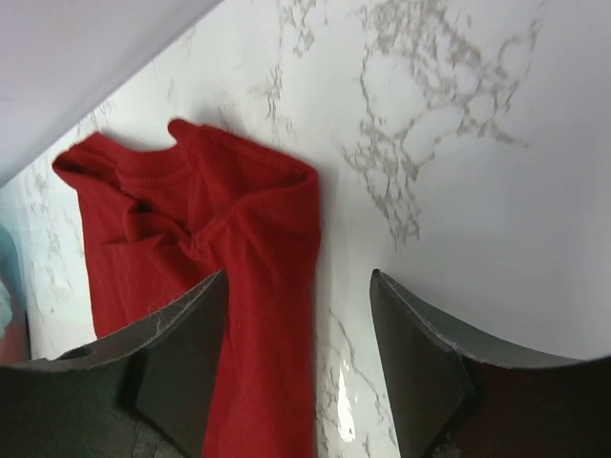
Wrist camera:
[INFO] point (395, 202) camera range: 5.7in
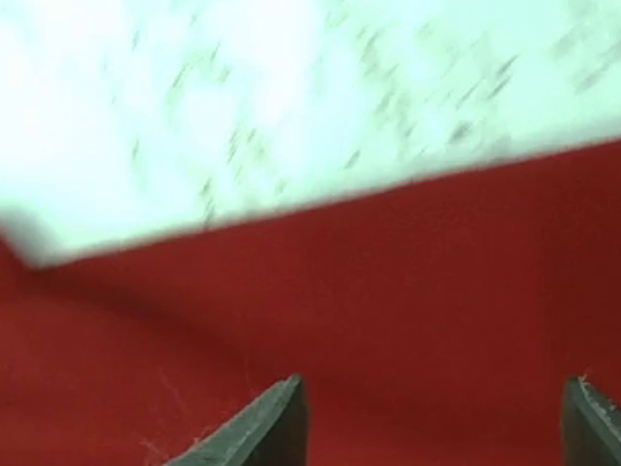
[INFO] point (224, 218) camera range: 11.1in
